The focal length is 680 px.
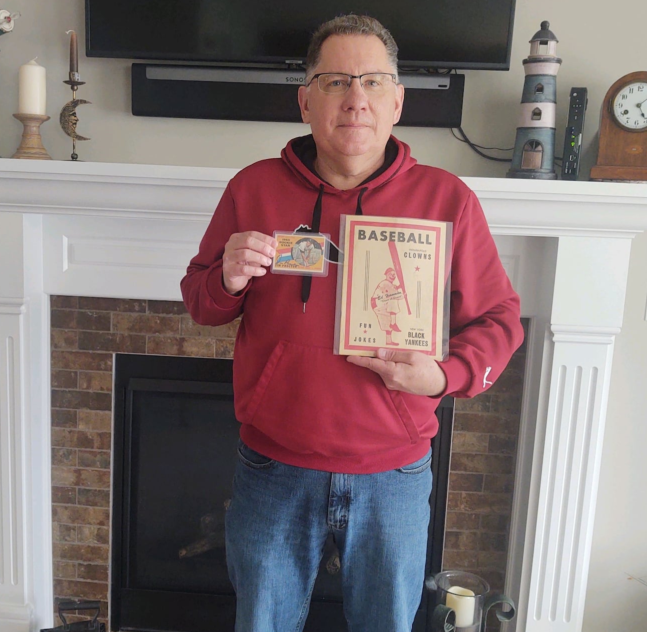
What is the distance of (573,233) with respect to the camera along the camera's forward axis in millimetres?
1633

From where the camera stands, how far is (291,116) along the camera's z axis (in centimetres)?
173

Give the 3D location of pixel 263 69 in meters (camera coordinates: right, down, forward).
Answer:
(-0.15, -0.62, 1.71)

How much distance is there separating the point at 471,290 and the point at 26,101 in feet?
3.90

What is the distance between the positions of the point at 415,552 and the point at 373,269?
1.68 ft

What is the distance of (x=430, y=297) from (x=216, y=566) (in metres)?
1.26

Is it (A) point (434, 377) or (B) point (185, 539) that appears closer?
(A) point (434, 377)

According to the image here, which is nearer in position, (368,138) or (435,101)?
(368,138)

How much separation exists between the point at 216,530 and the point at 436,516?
2.11ft

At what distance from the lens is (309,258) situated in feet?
3.53

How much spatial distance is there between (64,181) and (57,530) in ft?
3.26

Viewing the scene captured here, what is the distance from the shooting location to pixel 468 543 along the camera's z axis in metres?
1.90

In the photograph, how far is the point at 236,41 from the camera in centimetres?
168

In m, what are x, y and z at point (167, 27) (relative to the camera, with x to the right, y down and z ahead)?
(-0.39, -0.71, 1.68)

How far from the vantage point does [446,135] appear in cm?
176

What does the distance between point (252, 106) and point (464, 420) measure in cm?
101

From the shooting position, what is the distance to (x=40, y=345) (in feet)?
5.86

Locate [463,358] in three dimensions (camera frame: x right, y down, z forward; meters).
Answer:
(0.23, 0.07, 1.12)

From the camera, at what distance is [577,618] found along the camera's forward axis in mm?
1798

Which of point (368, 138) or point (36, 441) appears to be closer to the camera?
point (368, 138)

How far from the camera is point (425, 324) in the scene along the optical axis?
3.64 ft
